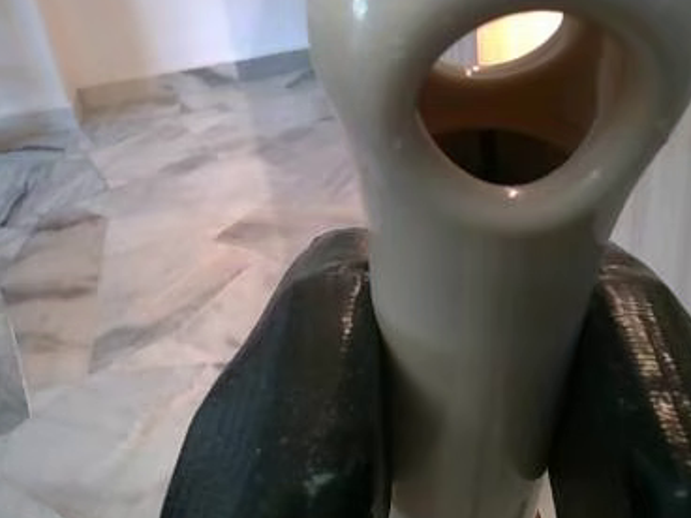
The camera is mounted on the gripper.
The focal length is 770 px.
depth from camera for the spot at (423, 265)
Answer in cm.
The camera is 6.5 cm from the spot at (423, 265).
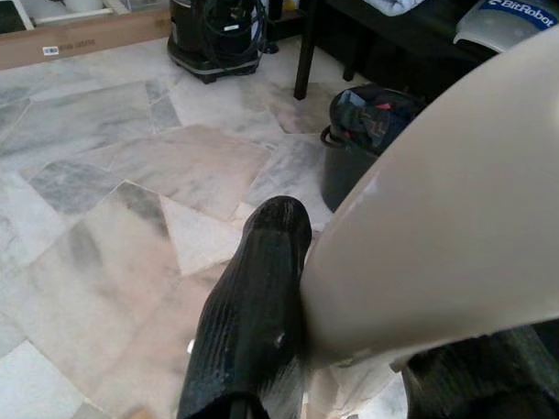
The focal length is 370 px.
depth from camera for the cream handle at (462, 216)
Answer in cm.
The camera is 6.2 cm from the cream handle at (462, 216).
